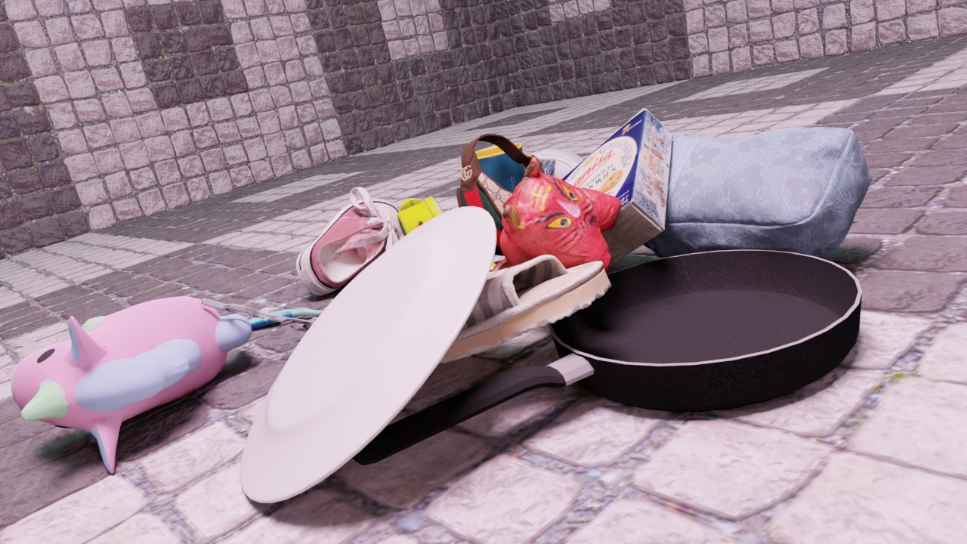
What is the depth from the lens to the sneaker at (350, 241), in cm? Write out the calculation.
Opposite edges: (386, 201), (312, 293)
Actual size across the line of sight ≈ 15.7 cm
Apparent size = √((386 - 312)² + (293 - 201)²) = 118 px
Focal length ≈ 690 px
Depth = focal length × actual size / apparent size = 690 × 15.7 / 118 = 91.8 cm
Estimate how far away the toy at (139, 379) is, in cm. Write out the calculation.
Opposite edges: (12, 394), (251, 328)
Actual size across the line of sight ≈ 21.5 cm
Apparent size = √((251 - 12)² + (394 - 328)²) = 248 px
Depth = focal length × actual size / apparent size = 690 × 21.5 / 248 = 59.8 cm
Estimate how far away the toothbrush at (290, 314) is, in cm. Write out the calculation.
Opposite edges: (249, 322), (323, 308)
Actual size across the line of sight ≈ 8.4 cm
Apparent size = √((323 - 249)² + (322 - 308)²) = 75 px
Depth = focal length × actual size / apparent size = 690 × 8.4 / 75 = 77.3 cm
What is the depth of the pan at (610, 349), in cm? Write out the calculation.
Opposite edges: (382, 429), (845, 358)
Actual size across the line of sight ≈ 30.7 cm
Apparent size = √((845 - 382)² + (429 - 358)²) = 468 px
Depth = focal length × actual size / apparent size = 690 × 30.7 / 468 = 45.3 cm
